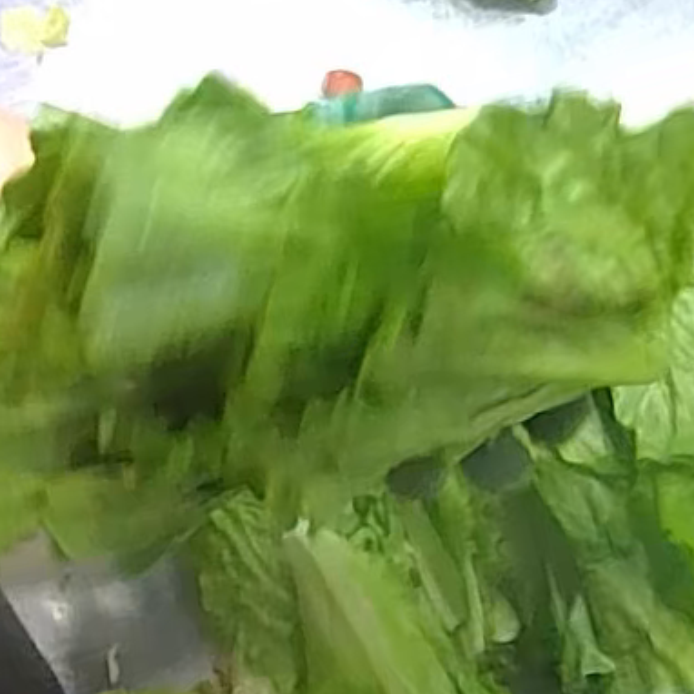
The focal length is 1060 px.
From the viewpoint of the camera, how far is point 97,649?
45.0 cm

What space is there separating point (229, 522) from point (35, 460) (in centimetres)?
20.5

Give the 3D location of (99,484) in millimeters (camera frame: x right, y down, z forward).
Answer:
(-57, 32, 245)

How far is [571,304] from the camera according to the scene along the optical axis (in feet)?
0.79

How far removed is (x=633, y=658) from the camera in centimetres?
38.3

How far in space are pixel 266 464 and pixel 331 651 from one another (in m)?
0.21

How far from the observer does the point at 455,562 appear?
433 millimetres

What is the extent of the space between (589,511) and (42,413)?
0.23 metres

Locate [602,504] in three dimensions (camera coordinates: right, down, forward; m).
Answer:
(0.093, 0.057, 0.395)

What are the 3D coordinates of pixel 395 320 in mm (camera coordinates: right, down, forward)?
(9, -5, 205)

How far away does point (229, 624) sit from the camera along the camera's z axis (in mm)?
428

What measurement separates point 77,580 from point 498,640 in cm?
17.5

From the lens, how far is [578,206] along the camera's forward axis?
0.770 ft

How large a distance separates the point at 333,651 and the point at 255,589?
0.132 ft

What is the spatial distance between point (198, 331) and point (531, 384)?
8.5 centimetres

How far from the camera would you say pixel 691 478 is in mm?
376

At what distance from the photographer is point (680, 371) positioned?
15.77 inches

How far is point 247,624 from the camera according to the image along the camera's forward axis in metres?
0.43
